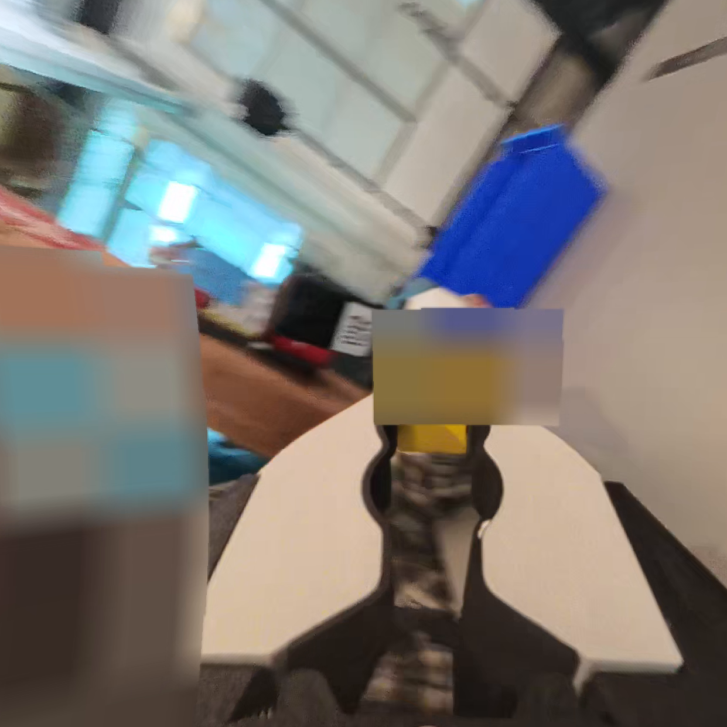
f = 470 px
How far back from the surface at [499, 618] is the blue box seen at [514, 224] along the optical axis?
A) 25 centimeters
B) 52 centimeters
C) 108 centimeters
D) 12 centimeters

B)

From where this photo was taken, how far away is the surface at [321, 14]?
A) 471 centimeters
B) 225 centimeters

A)

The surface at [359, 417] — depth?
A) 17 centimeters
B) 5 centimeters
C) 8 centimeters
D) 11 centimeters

D)

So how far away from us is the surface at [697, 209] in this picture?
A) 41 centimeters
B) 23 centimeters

A)

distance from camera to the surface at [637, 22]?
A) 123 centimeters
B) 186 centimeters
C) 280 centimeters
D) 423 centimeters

C)

